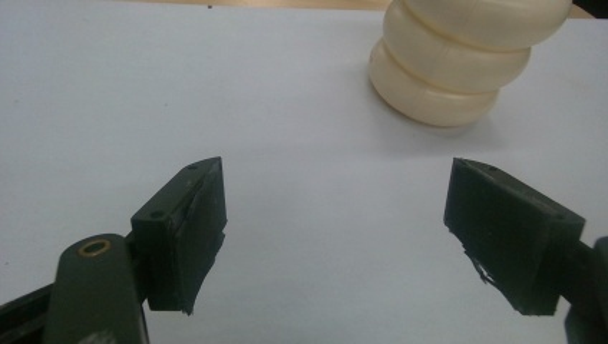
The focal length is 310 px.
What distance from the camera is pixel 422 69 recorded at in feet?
0.660

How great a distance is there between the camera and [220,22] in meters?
0.279

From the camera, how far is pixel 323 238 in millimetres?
164

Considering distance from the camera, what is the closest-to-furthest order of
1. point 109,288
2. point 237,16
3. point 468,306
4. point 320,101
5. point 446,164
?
point 109,288 < point 468,306 < point 446,164 < point 320,101 < point 237,16

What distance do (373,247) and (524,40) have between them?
0.475 ft

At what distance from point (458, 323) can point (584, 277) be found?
10.0 centimetres

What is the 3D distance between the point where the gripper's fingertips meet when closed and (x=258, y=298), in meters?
0.066

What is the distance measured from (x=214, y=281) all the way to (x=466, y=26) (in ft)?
0.624

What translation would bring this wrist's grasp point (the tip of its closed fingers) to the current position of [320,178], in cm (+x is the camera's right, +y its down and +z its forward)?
(0.0, -0.2, 7.6)

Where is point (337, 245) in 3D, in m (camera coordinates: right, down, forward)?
(0.018, 0.039, 0.163)

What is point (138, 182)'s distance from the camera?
16.8cm

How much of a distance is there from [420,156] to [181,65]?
188mm

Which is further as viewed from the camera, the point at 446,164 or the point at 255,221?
the point at 446,164

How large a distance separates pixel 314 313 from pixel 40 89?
0.217 meters

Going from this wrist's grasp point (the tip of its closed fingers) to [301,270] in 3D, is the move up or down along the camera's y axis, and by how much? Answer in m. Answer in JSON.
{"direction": "down", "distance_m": 0.042}

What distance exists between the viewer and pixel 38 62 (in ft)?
0.696

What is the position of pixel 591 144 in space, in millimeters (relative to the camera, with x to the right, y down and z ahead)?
(239, -23, 255)

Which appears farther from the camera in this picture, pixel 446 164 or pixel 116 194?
pixel 446 164

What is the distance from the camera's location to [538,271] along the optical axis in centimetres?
7.0

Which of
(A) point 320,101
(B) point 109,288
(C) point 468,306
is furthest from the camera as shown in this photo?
(A) point 320,101

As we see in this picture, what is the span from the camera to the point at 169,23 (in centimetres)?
26.5

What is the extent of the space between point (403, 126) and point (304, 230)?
117mm

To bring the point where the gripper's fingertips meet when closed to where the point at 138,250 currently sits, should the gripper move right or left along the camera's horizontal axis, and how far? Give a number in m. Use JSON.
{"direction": "left", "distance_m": 0.047}

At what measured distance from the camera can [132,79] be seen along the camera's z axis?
0.216 meters

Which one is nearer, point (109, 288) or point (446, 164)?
point (109, 288)

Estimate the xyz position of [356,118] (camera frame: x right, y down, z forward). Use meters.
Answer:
(0.039, -0.039, 0.228)

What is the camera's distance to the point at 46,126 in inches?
7.12
